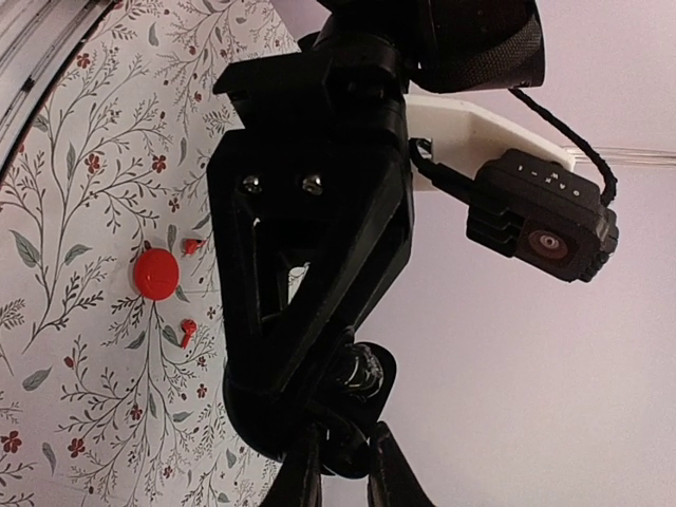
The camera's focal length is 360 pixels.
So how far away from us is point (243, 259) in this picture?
4.2 inches.
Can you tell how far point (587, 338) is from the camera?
24.7 inches.
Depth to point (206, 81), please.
14.6 inches.
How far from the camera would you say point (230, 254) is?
4.2 inches.
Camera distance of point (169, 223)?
13.3 inches.
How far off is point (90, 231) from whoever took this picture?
9.9 inches.
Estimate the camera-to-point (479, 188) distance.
4.4 inches.
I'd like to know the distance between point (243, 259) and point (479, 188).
3.1 inches.
